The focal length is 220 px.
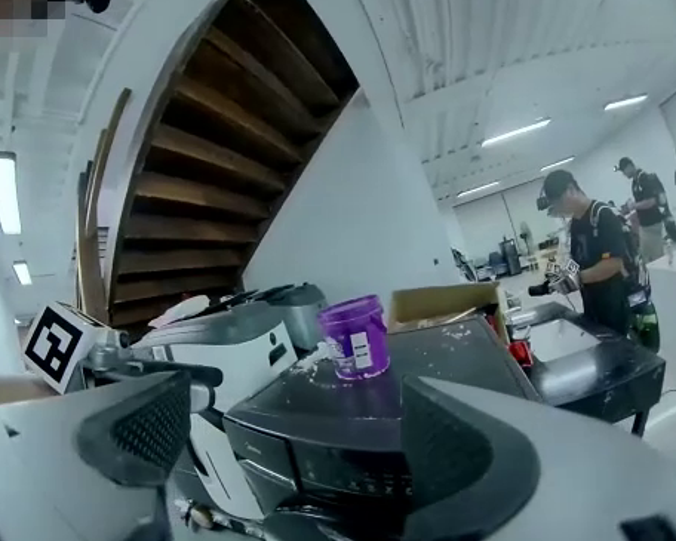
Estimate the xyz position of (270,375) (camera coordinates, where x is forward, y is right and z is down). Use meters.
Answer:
(0.733, -0.232, 0.382)

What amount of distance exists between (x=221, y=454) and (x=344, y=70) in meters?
2.302

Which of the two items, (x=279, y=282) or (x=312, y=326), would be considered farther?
(x=279, y=282)

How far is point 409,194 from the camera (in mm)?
1609

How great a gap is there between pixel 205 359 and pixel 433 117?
3.130 m

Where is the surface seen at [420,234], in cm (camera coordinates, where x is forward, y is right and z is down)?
(161.9, 60.1, -25.5)

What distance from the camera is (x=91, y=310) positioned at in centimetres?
89.4

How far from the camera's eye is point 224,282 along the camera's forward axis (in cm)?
201.4

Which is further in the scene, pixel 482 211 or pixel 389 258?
pixel 482 211

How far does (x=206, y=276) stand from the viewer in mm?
1821

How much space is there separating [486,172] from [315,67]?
13.223 ft

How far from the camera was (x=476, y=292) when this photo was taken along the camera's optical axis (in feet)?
3.485

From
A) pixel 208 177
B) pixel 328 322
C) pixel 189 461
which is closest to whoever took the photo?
pixel 328 322

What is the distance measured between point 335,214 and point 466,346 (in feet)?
4.643

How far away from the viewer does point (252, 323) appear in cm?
76.8

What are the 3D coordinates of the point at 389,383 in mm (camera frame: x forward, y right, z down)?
(444, 112, 233)

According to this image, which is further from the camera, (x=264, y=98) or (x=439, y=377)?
(x=264, y=98)

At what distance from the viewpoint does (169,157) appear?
0.875 m

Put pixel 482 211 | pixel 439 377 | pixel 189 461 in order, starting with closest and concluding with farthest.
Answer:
pixel 439 377, pixel 189 461, pixel 482 211

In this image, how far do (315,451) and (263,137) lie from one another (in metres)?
1.557

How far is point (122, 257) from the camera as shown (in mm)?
988

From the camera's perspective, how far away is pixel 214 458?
0.573 m

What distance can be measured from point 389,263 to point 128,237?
1.722 meters
